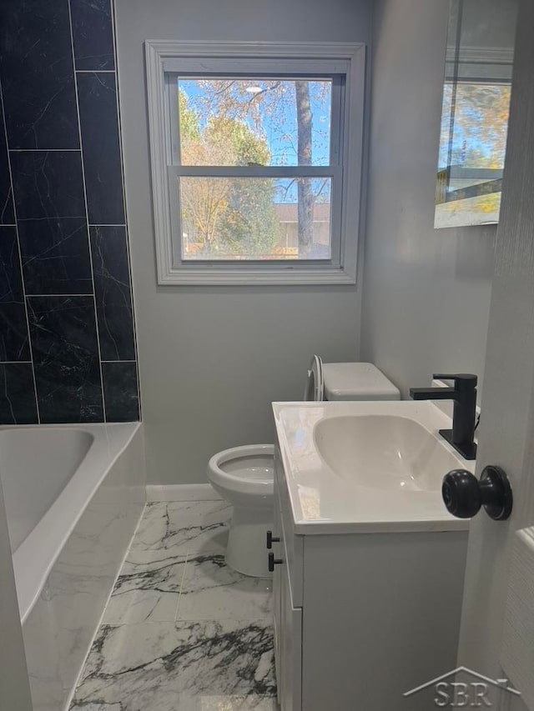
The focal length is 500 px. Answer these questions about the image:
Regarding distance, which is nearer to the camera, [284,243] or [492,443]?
[492,443]

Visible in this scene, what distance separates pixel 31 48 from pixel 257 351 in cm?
171

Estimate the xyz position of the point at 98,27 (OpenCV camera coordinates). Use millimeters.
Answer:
(-748, -1455, 2225)

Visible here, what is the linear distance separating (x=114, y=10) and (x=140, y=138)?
534mm

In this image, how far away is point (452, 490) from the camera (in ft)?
1.89

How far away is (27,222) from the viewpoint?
2.38 metres

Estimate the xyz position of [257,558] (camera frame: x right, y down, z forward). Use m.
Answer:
(-0.04, 0.84, 2.07)

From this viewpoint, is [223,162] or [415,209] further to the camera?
[223,162]

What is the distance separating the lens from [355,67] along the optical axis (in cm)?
232

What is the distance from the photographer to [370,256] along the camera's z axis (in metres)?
2.40

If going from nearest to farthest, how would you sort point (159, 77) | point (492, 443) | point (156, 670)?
point (492, 443) → point (156, 670) → point (159, 77)

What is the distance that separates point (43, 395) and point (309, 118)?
75.5 inches

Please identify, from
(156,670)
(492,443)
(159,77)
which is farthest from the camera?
(159,77)

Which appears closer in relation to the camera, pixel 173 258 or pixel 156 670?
pixel 156 670

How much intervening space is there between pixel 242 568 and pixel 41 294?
160 centimetres

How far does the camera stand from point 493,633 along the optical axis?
1.92 ft

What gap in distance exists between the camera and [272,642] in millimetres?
1762

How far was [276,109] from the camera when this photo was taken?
2.42m

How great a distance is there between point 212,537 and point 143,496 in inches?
19.6

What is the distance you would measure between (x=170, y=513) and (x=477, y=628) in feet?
7.13

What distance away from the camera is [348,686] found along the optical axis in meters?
0.95

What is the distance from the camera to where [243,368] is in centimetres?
261

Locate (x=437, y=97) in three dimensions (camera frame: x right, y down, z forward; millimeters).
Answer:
(513, -777, 1511)
